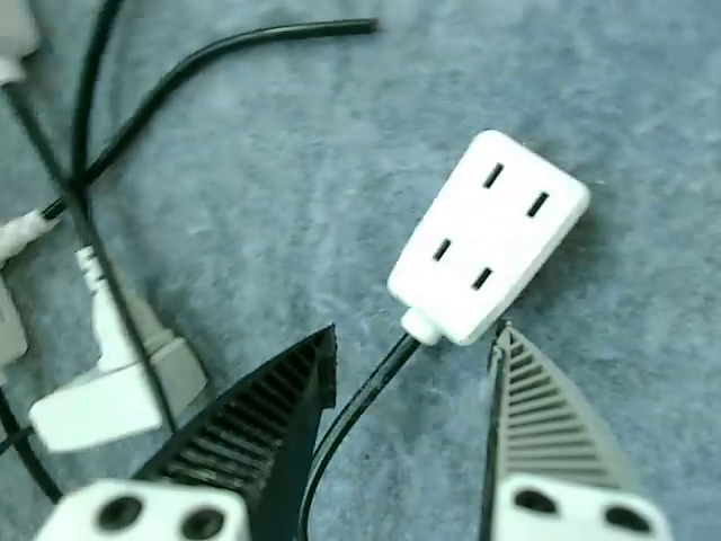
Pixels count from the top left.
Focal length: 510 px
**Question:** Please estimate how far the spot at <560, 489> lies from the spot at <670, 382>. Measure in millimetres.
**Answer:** 87

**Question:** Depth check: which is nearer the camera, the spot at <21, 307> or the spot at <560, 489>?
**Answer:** spot at <560, 489>

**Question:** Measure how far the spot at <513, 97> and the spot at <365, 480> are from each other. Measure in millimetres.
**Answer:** 129

